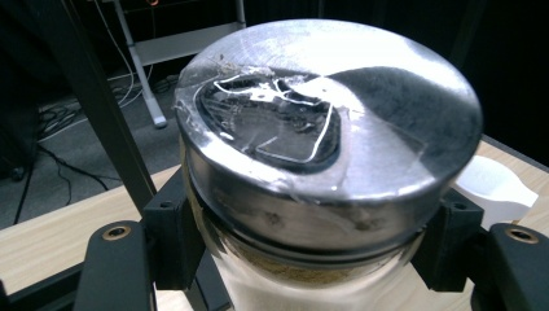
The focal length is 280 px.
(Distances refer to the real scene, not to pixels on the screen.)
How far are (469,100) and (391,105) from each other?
0.017 m

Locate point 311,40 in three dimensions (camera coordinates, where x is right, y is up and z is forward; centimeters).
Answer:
(1.0, 3.2, 7.8)

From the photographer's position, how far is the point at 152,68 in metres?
1.881

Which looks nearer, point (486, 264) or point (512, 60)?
point (486, 264)

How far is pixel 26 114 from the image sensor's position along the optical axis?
1.497 m

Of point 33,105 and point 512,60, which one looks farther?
point 33,105

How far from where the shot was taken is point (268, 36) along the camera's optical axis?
0.079 m

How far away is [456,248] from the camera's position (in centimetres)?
7.3

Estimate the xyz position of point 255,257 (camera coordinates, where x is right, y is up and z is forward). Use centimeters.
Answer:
(-0.4, -2.2, 6.1)

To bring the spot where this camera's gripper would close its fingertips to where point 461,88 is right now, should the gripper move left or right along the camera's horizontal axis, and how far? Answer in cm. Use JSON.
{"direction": "right", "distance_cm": 3.3}

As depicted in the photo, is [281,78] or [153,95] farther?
[153,95]

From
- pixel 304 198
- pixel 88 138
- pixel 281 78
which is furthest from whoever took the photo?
pixel 88 138

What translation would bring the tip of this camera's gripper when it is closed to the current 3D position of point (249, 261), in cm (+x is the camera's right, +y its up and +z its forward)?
(-1.5, -1.6, -5.0)

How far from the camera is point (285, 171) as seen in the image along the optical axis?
0.050 m

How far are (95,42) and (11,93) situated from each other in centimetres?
51.6

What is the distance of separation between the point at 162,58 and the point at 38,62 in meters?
0.667

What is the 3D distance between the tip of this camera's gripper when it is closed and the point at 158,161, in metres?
1.378

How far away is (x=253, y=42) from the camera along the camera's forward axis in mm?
78

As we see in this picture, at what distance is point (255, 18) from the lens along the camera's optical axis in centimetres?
191.6

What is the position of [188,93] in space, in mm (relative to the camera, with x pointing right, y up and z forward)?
(-19, 14, 63)

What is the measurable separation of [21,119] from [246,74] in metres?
1.836

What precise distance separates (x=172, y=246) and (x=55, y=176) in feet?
5.215

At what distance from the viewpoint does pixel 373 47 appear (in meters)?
0.075

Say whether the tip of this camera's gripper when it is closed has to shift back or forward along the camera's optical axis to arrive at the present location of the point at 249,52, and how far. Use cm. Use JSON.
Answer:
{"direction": "back", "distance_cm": 3.9}

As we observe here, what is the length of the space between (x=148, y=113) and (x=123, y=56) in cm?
39.7

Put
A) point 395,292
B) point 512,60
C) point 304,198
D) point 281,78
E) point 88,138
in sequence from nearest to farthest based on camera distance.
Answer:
point 304,198, point 281,78, point 395,292, point 512,60, point 88,138

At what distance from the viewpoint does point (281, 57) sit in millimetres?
73
